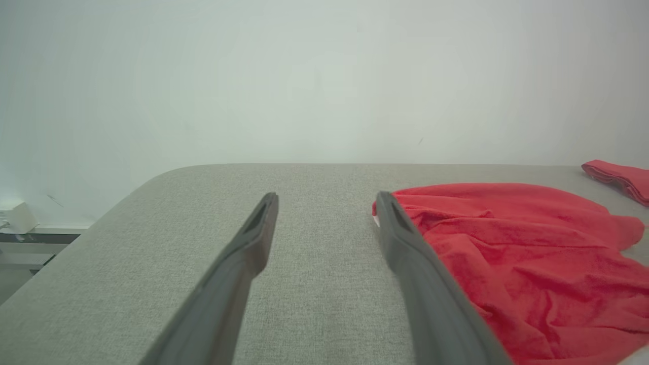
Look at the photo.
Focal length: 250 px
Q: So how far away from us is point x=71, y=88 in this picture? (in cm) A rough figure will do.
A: about 55 cm
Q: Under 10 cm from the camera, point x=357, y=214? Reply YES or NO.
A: NO
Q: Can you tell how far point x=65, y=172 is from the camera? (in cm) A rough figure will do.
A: about 65 cm
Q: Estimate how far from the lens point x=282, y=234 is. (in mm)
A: about 294 mm
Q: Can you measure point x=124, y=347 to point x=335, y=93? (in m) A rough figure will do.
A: about 0.57 m
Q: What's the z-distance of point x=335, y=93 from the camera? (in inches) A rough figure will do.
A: about 23 in
